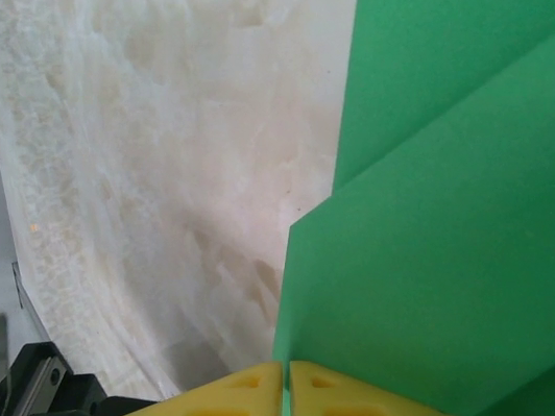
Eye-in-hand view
Looking at this photo, what's the depth of the point at (99, 365)? Use a full sentence. -> The estimated depth of the point at (99, 365) from the camera is 31.0 cm.
distance camera the point at (419, 116)
Use a full sentence. -> The depth of the point at (419, 116) is 6.9 cm.
If I'm looking through this camera, how far away is the point at (120, 284)? Use a full sentence. -> Relative to the camera, the point at (120, 284) sits at a depth of 22.8 cm.
